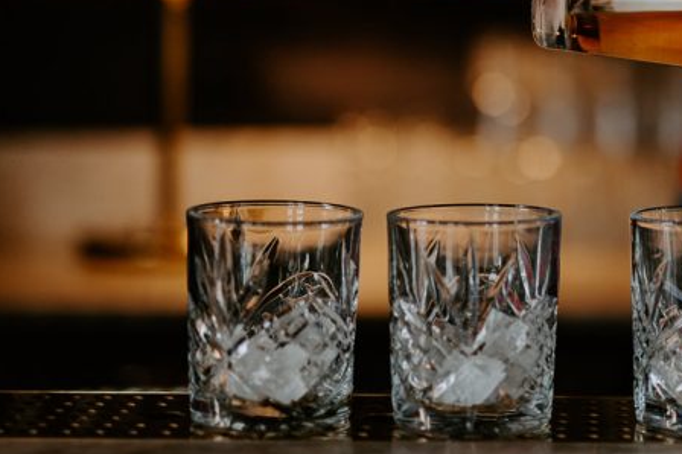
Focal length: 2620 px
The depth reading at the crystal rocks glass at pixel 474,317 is 1.21 m.
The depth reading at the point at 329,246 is 1.22 m.
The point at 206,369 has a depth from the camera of 1.23 m.
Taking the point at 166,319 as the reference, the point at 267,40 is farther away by 0.56 m.
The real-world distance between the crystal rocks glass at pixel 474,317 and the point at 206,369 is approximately 0.13 m.
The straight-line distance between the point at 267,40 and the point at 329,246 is 1.92 m.
